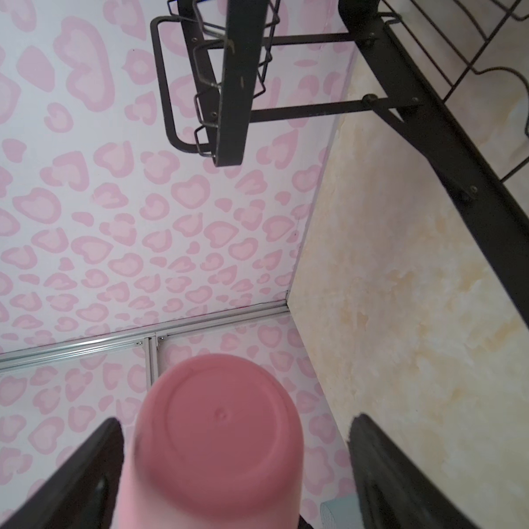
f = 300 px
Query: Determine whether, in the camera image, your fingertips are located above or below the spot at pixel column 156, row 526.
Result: above
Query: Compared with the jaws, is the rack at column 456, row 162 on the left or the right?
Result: right
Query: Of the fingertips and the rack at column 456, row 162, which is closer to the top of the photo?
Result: the rack at column 456, row 162
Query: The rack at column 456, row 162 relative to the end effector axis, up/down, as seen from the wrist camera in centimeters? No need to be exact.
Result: 5 up
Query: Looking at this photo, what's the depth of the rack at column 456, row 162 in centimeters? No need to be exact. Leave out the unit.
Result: 24
